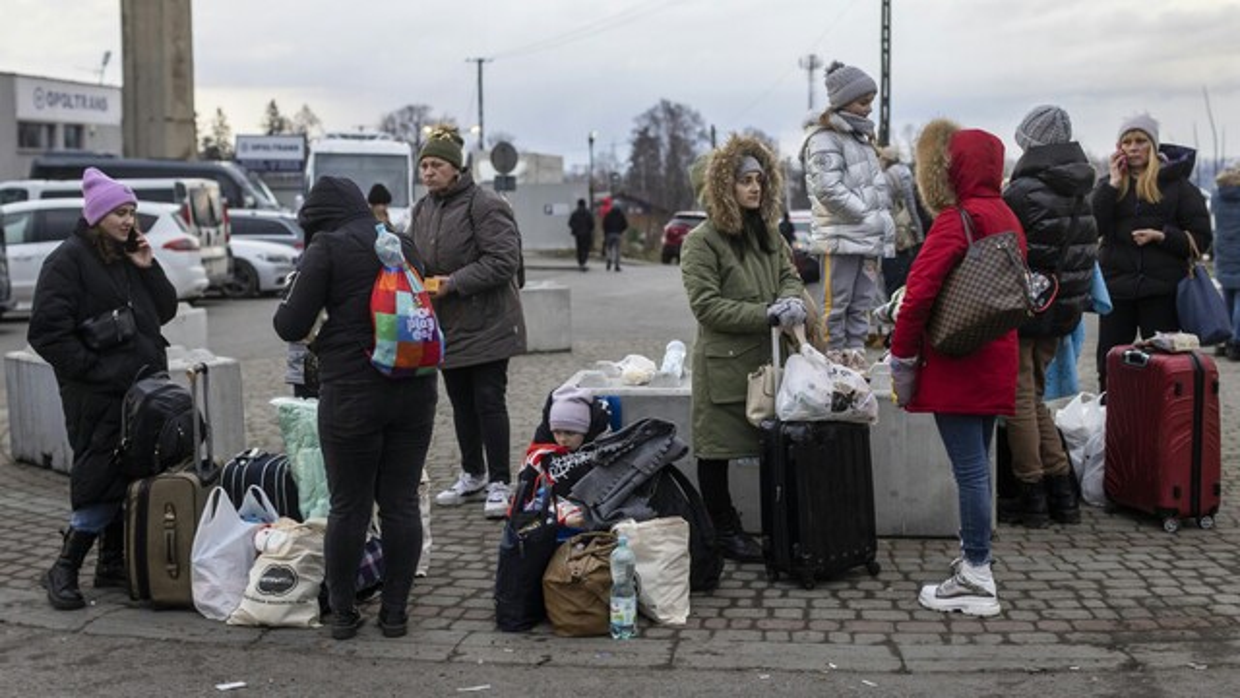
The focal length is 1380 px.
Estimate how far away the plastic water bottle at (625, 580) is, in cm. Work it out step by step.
Endpoints: (622, 534), (622, 640)
Physical size ~ 39.5 cm
Apparent size = 640 - 534 = 106 px
Distance from the camera = focal length * physical size / apparent size = 1380 * 39.5 / 106 = 514.2 cm
